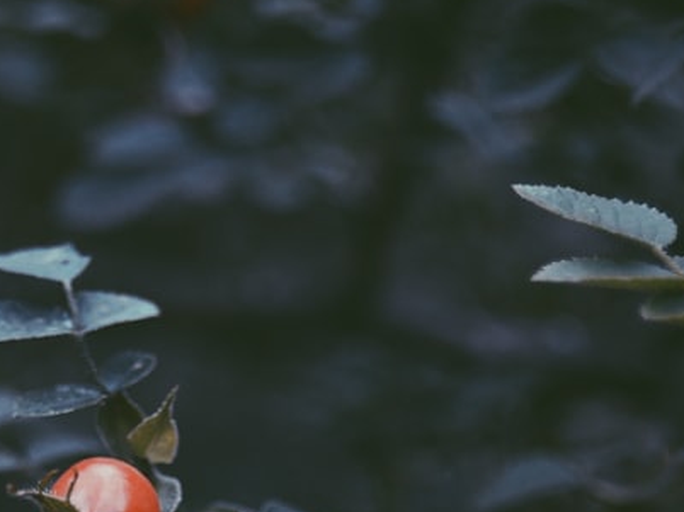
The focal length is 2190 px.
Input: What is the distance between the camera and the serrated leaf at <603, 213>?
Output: Its depth is about 0.331 meters.
